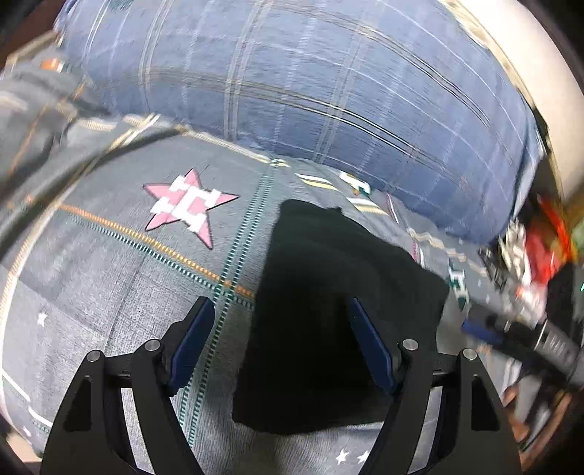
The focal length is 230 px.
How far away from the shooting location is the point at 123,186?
209mm

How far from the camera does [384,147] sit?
1.100ft

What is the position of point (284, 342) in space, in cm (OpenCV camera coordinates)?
(0.2, 7.2, 14.5)

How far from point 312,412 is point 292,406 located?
0.015m

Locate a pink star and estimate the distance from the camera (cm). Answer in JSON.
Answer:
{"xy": [190, 205], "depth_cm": 22.4}

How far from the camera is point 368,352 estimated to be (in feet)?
0.288

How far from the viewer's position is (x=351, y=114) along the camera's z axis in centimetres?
30.3

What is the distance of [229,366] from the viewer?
15.5 cm

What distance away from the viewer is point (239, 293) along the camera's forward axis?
192 millimetres

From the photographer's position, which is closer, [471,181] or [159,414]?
[159,414]

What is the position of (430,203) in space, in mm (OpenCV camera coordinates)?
(324, -76, 406)

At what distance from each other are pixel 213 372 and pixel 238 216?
0.513ft

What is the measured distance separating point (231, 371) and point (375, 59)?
434mm

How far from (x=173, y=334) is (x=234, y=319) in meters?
0.104

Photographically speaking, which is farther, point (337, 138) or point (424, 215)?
point (424, 215)

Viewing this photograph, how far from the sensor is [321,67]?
257mm

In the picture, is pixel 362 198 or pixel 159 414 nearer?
pixel 159 414

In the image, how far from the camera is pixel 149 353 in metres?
0.064

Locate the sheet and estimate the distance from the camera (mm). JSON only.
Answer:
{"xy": [110, 292], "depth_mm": 148}
